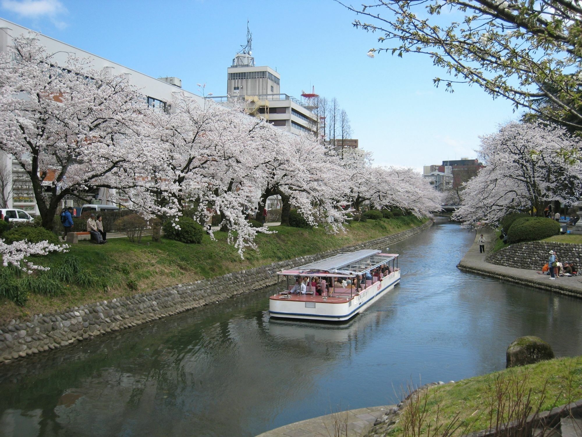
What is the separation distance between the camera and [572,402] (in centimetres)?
630

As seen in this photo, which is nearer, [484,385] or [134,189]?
[484,385]

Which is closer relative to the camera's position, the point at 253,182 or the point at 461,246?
the point at 253,182

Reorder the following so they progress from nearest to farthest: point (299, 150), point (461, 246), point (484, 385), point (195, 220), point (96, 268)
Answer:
point (484, 385) < point (96, 268) < point (195, 220) < point (299, 150) < point (461, 246)

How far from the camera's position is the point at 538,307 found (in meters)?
20.5

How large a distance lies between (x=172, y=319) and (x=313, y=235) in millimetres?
18856

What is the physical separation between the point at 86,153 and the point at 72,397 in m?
8.53

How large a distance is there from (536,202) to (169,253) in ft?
87.4

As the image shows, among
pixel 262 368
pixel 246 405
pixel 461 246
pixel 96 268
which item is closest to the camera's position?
pixel 246 405

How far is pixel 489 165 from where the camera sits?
37031mm

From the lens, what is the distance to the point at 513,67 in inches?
286

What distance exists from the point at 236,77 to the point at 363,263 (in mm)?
55987

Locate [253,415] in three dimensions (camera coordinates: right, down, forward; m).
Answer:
(-0.87, 4.52, 10.43)

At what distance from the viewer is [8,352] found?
12.8 m

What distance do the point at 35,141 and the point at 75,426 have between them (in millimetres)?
10568

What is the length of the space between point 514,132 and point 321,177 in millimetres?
15166

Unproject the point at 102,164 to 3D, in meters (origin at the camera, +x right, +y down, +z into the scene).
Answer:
(-6.88, -1.97, 16.53)

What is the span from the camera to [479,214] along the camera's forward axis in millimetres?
38906

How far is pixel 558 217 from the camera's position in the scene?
35.4 m

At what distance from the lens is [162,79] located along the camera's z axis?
47531mm

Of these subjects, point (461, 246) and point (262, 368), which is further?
point (461, 246)

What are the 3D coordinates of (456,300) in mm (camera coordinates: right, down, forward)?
(8152, 4022, 22297)

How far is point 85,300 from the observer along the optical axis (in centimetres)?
1574
